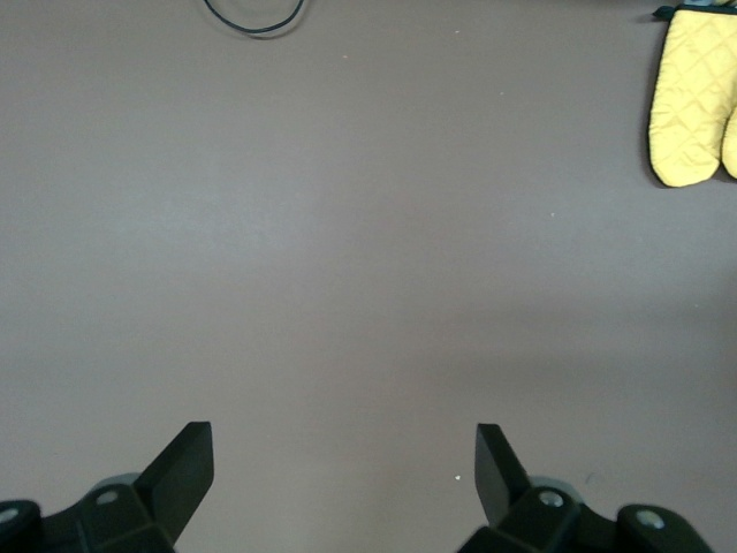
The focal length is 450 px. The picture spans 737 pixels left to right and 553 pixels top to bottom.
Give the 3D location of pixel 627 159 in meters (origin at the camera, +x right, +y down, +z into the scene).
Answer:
(0.352, -0.168, 0.612)

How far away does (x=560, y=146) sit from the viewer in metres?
0.61

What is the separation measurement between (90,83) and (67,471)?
0.55 metres

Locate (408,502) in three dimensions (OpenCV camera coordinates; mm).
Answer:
(52, 318, 639)

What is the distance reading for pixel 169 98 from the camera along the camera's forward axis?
60.9cm

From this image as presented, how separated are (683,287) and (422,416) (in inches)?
16.13

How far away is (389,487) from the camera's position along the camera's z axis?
0.64 m

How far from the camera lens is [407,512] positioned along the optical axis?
2.098 ft

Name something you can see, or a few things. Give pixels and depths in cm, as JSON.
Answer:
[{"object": "mitts", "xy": [691, 99], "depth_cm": 59.5}]

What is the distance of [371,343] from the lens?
625 millimetres

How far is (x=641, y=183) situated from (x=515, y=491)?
0.63 meters

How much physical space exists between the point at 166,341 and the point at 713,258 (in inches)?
30.57

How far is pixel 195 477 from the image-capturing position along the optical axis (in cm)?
13.7

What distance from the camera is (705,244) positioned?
618 mm

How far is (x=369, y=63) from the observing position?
1.988 feet
